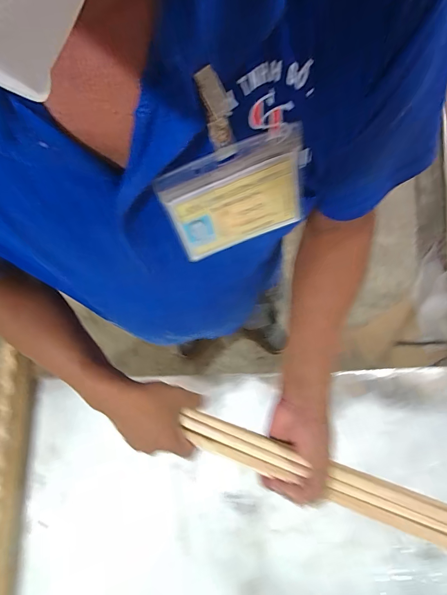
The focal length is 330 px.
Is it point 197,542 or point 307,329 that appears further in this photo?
point 197,542

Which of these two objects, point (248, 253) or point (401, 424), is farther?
point (401, 424)

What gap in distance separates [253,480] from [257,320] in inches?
11.75

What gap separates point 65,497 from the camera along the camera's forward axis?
2.007 ft

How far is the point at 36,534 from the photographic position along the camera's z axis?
595mm

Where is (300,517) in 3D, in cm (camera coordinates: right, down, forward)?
(14.1, 40.1, 59.3)

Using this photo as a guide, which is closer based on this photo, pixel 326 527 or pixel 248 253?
pixel 248 253

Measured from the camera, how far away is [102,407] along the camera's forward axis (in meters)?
0.413

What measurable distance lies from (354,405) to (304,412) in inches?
11.73

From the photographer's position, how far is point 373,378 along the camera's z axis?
654 millimetres

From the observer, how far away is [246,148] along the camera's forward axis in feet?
0.663

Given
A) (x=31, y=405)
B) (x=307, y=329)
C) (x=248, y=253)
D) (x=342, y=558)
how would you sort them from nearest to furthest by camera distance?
(x=248, y=253) < (x=307, y=329) < (x=342, y=558) < (x=31, y=405)

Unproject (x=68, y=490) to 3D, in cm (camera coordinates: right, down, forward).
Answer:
(-29.4, 36.5, 61.6)

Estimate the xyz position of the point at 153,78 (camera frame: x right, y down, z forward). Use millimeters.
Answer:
(-35, -108, 160)

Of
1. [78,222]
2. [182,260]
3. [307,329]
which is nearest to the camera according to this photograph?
[78,222]

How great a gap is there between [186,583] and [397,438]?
1.497ft

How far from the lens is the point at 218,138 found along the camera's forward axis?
19.1cm

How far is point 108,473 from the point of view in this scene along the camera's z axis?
0.637 m

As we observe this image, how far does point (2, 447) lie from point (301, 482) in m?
0.529

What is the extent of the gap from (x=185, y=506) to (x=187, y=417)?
0.882ft

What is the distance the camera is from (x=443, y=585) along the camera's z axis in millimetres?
542

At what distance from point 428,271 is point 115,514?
1.479 meters

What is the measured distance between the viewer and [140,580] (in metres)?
0.573
